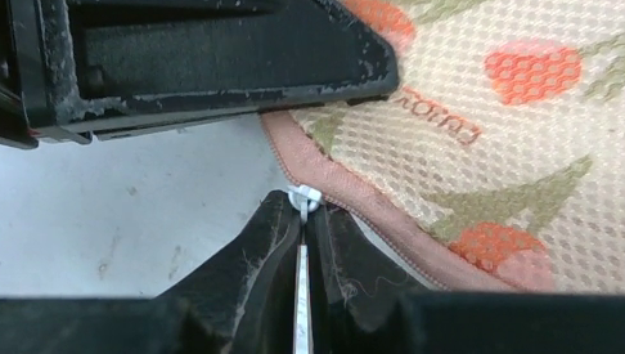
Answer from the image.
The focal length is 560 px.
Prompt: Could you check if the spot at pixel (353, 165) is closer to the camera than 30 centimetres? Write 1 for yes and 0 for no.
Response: 1

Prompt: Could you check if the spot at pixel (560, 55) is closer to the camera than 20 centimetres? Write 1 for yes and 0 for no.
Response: 1

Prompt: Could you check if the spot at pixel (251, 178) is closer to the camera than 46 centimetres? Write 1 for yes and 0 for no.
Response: 1

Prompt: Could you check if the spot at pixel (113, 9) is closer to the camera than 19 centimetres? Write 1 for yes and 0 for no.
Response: 1

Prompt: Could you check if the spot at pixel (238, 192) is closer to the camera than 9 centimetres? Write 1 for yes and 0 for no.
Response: 0

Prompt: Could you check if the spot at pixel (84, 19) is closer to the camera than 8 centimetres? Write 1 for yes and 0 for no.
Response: 0

